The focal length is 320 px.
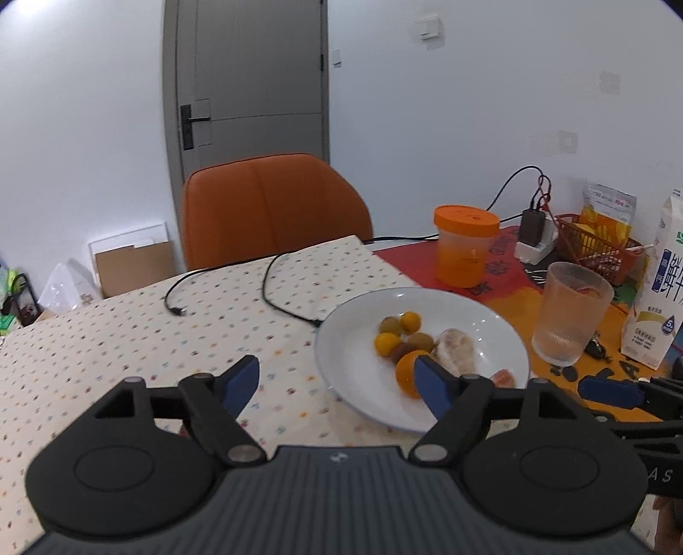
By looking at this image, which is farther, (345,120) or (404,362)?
(345,120)

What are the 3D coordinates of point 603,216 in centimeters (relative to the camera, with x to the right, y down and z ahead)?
(58.5, -15.1, 50.8)

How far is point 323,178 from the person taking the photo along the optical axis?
0.75 m

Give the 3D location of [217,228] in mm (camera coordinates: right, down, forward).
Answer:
(-228, -106, 564)

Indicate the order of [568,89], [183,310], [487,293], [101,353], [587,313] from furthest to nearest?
[568,89] → [487,293] → [183,310] → [101,353] → [587,313]

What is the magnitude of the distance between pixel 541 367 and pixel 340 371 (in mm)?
232

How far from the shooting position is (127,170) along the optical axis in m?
1.27

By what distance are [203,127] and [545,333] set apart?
5.351 ft

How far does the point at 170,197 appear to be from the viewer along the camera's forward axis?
1.45 meters

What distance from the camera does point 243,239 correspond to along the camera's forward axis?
2.066 feet

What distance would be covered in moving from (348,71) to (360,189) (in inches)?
24.56

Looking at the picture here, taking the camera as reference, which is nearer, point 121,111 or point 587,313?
point 587,313

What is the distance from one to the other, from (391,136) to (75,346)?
1278 mm

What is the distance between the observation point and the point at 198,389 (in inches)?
3.37

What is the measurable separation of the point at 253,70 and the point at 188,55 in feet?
1.18

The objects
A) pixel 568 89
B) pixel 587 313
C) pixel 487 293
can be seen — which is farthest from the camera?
pixel 568 89

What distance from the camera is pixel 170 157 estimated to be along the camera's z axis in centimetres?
134.1

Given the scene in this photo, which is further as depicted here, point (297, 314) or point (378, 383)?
point (297, 314)

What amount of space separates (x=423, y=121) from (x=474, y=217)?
0.79 metres

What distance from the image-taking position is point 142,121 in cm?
119.8

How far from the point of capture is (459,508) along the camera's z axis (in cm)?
4.2

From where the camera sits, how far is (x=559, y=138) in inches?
23.17

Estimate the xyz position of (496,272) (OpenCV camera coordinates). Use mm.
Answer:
(277, -22, 510)
